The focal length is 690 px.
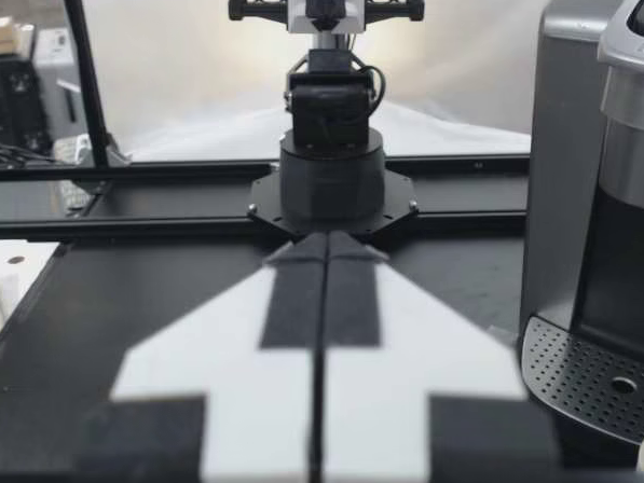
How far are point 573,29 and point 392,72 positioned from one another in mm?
668

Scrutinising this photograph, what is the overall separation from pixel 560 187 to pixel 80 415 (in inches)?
16.45

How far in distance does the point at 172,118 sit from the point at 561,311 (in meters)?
0.71

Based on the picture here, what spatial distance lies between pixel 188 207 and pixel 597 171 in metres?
0.52

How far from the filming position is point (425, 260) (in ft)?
2.46

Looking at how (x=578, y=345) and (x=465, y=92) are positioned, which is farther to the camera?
(x=465, y=92)

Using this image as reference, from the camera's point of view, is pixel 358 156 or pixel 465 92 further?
pixel 465 92

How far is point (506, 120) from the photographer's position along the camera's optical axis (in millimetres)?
1081

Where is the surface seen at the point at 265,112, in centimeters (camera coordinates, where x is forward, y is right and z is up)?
(112.3, -9.1, 21.0)

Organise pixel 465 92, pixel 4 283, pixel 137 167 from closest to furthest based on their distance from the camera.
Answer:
pixel 4 283
pixel 137 167
pixel 465 92

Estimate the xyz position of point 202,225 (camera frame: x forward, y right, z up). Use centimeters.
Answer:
(81.3, -14.1, 1.8)

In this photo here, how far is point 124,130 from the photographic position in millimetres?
1058

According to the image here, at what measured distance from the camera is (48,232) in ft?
2.67

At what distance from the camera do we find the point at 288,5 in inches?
25.08

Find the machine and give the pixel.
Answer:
(608, 194)

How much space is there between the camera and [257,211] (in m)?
0.81

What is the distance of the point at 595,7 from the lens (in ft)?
1.56

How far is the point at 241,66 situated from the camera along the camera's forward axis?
3.548ft
